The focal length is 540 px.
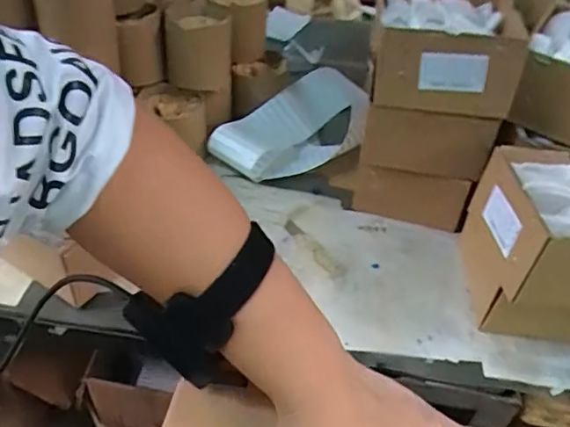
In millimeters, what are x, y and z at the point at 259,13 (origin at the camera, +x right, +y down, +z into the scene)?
(-39, -311, 846)

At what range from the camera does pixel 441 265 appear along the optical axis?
2.234 ft

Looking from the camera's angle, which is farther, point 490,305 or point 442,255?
point 442,255

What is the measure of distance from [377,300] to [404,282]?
0.149 ft

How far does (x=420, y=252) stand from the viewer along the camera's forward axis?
0.700m

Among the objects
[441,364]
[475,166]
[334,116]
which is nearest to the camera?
[441,364]

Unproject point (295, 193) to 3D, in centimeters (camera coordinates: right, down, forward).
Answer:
(1.5, -2.7, 75.4)

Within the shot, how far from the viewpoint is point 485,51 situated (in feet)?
1.895

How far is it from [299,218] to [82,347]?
374 millimetres

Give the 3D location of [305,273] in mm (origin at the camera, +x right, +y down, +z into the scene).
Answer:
(25, 73, 661)

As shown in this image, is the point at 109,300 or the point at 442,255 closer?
the point at 109,300

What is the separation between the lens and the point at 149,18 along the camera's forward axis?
0.755m

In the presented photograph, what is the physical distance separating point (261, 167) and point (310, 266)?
0.174m

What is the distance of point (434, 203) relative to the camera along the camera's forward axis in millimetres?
722

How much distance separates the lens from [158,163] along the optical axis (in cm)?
29.6

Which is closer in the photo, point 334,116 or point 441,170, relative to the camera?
point 441,170

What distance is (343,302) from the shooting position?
24.85 inches

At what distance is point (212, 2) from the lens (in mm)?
832

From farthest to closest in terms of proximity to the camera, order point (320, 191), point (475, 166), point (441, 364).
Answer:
1. point (320, 191)
2. point (475, 166)
3. point (441, 364)

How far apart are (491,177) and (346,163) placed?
0.259 m

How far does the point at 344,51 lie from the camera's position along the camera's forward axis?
3.735 ft

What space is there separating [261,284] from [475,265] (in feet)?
1.395

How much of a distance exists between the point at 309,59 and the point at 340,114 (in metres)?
0.233
